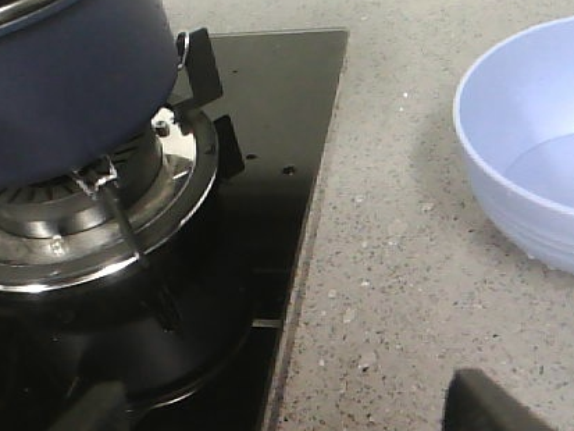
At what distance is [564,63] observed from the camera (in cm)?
36.2

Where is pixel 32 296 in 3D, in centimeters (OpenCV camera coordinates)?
(-13.7, 4.4, 36.6)

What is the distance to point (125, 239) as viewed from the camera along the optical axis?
14.49 inches

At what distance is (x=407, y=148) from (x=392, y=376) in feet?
0.52

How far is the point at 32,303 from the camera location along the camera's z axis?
36.3 cm

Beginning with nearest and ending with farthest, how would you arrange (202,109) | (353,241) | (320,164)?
(353,241) → (320,164) → (202,109)

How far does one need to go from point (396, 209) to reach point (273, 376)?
121 mm

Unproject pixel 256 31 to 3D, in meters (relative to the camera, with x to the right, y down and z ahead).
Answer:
(-0.024, -0.142, 0.532)

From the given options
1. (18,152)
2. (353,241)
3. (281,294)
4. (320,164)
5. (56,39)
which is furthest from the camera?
(320,164)

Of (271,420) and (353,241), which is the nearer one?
(271,420)

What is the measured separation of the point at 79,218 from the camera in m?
0.38

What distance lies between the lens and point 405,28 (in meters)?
0.51

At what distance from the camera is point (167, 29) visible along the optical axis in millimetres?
353

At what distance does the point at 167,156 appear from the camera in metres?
0.43

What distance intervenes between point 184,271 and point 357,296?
9.4cm

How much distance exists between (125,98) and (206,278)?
0.326ft

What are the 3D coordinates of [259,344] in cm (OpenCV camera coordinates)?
(-1.3, 6.1, 31.9)

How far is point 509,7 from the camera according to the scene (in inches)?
19.84

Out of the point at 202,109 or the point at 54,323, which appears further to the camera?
the point at 202,109

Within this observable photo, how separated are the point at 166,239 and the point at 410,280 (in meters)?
0.14

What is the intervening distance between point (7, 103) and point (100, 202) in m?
0.09

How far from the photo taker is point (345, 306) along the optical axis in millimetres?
334

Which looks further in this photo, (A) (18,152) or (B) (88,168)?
(B) (88,168)
